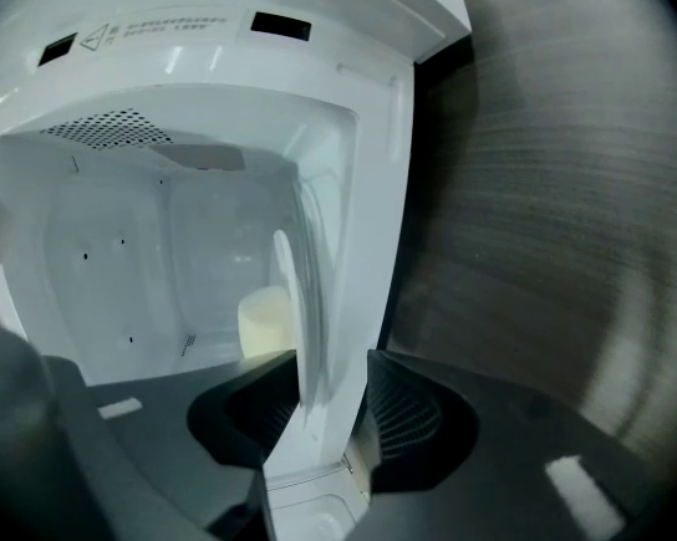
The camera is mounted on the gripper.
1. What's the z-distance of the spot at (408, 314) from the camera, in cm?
10.6 centimetres
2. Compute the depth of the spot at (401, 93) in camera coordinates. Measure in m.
0.063 metres
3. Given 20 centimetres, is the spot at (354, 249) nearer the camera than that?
yes
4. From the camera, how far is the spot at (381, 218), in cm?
8.1 centimetres
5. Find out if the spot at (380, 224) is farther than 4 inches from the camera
no
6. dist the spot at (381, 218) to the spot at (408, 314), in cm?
5.9 centimetres
